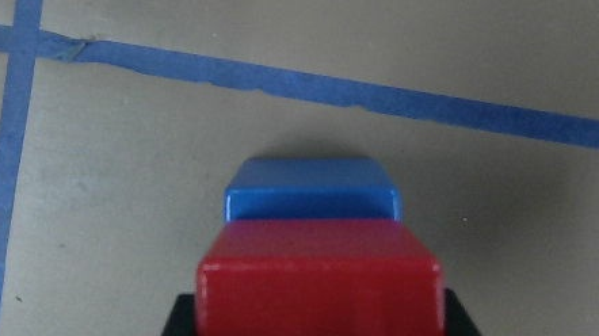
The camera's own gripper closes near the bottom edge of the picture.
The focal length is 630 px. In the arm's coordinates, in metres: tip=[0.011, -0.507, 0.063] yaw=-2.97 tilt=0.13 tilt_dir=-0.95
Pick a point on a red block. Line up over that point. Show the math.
Red block: at (321, 310)
Spot straight below the gripper: (312, 324)
Offset right in the picture ≈ 0.002 m
Offset up in the picture ≈ 0.012 m
Picture right, in the arm's axes = (cos(yaw), sin(yaw)) = (cos(-2.97), sin(-2.97)) = (-0.985, -0.171)
Picture up, in the arm's axes = (-sin(yaw), cos(yaw)) = (0.171, -0.985)
Move = offset right × picture right + offset up × picture up = 0.002 × (-0.985, -0.171) + 0.012 × (0.171, -0.985) = (0.000, -0.012) m
Goal = tip + move = (0.011, -0.507) + (0.000, -0.012) = (0.011, -0.519) m
Length of the move = √(0.000² + (-0.012)²) = 0.012 m
Lined up already (within 0.02 m)? 0.012 < 0.02, so yes
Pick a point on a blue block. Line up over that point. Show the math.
Blue block: at (270, 189)
Spot straight below the gripper: (312, 324)
Offset right in the picture ≈ -0.011 m
Offset up in the picture ≈ 0.032 m
Picture right, in the arm's axes = (cos(yaw), sin(yaw)) = (cos(-2.97), sin(-2.97)) = (-0.985, -0.171)
Picture up, in the arm's axes = (-sin(yaw), cos(yaw)) = (0.171, -0.985)
Move = offset right × picture right + offset up × picture up = -0.011 × (-0.985, -0.171) + 0.032 × (0.171, -0.985) = (0.016, -0.030) m
Goal = tip + move = (0.011, -0.507) + (0.016, -0.030) = (0.027, -0.537) m
Length of the move = √(0.016² + (-0.030)²) = 0.034 m
Lined up already (within 0.02 m)? 0.034 ≥ 0.02, so no
